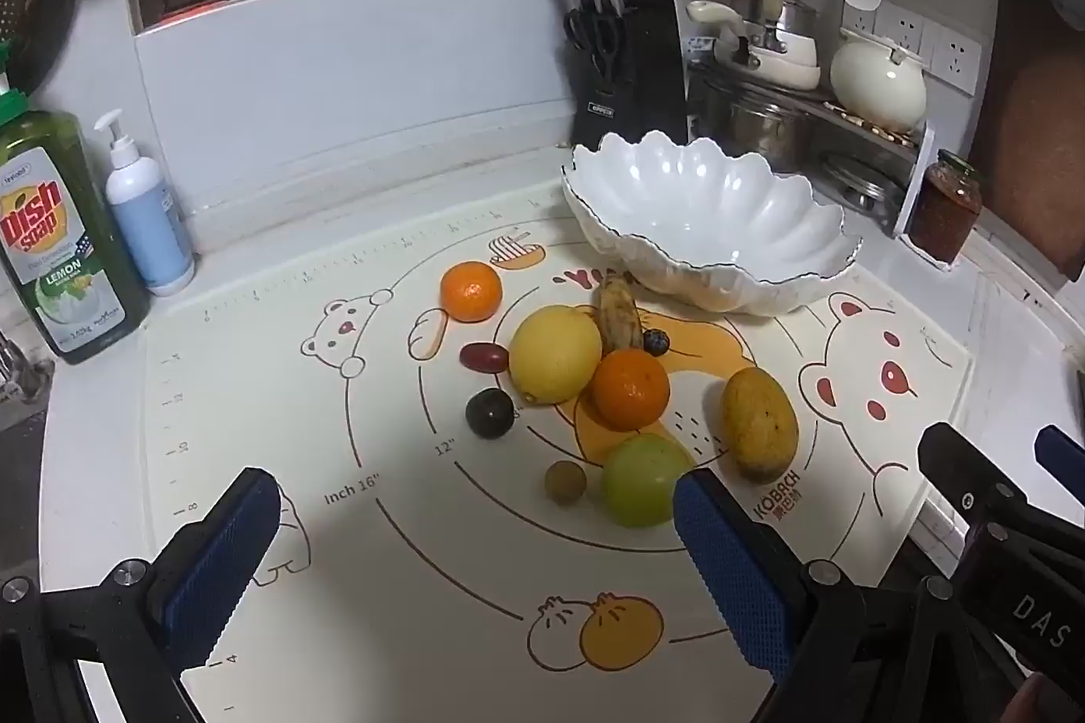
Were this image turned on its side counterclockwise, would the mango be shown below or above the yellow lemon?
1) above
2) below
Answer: 1
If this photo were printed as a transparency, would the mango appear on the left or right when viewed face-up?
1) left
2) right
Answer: 2
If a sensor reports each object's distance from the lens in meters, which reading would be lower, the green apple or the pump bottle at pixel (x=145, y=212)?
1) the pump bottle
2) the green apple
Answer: 2
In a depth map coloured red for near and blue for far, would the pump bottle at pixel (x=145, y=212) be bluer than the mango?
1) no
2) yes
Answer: 2
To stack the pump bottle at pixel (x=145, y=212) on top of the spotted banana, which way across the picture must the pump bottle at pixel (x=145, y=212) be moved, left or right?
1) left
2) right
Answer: 2
